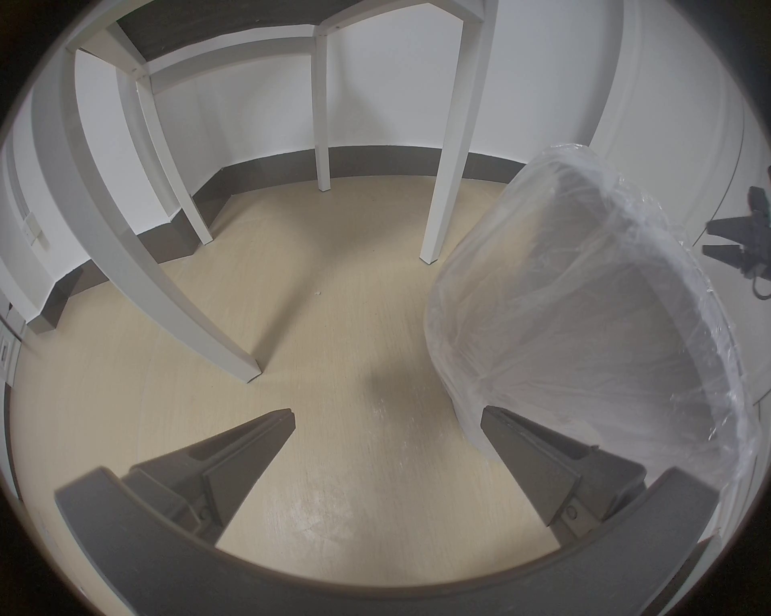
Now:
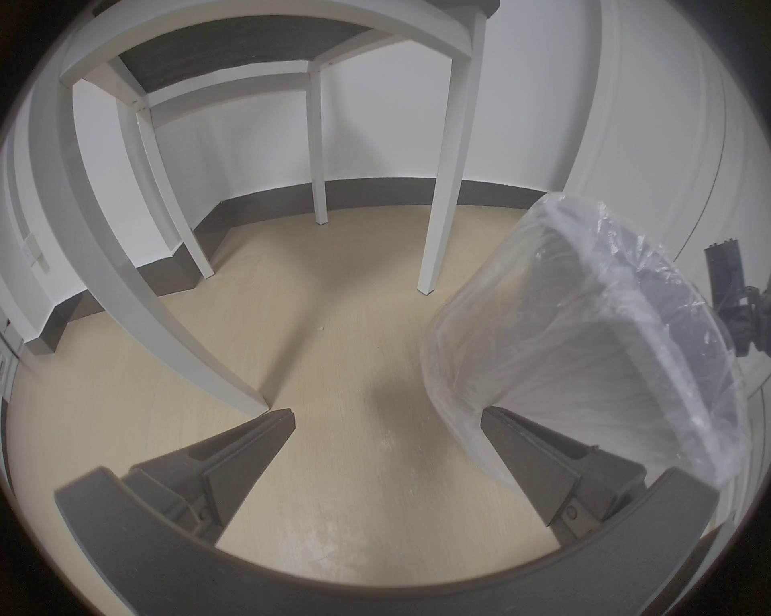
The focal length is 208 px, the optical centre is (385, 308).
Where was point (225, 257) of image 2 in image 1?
[224, 224]
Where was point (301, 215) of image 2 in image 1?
[303, 182]
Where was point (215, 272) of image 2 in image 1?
[213, 238]
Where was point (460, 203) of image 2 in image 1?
[467, 177]
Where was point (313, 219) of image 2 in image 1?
[315, 186]
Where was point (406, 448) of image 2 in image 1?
[398, 418]
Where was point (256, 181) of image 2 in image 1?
[258, 147]
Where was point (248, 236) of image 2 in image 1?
[248, 203]
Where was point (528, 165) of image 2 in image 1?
[542, 143]
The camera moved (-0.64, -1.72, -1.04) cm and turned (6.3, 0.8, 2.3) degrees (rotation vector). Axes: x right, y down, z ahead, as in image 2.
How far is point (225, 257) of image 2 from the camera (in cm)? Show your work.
Match in image 1: (224, 224)
Lens distortion: too large to triangulate
Depth ≈ 44.5 cm
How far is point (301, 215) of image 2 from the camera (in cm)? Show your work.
Match in image 1: (303, 182)
Lens distortion: too large to triangulate
Depth ≈ 58.8 cm
